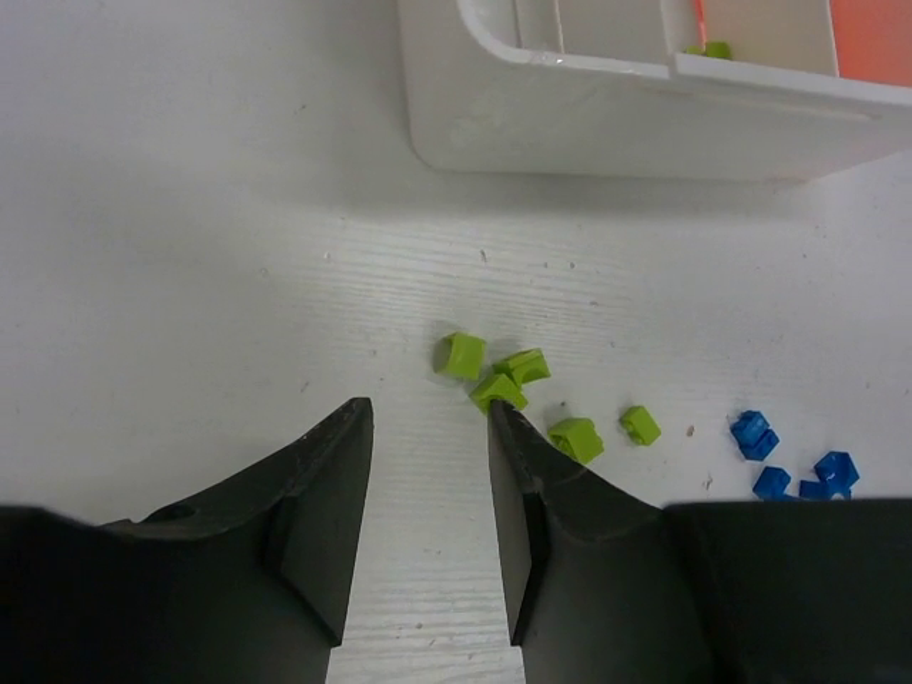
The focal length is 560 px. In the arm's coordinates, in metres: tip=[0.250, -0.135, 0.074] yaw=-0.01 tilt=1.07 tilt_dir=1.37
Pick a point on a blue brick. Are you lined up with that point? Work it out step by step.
Blue brick: at (771, 485)
Going straight down, the gripper lands at: (382, 417)
Error right in the image ≈ 0.192 m
Error up in the image ≈ -0.033 m
Image right, in the arm's axes = (cos(yaw), sin(yaw)) = (cos(-0.01), sin(-0.01)) = (1.000, -0.010)
Image up, in the arm's axes = (-sin(yaw), cos(yaw)) = (0.010, 1.000)
Move = error right × image right + error up × image up = 0.192 × (1.000, -0.010) + (-0.033) × (0.010, 1.000) = (0.192, -0.035) m
New position = tip + move = (0.250, -0.135) + (0.192, -0.035) = (0.442, -0.170) m
Distance to move = √(0.192² + (-0.035)²) = 0.195 m
Lined up (within 0.02 m)? 0.195 ≥ 0.02, so no
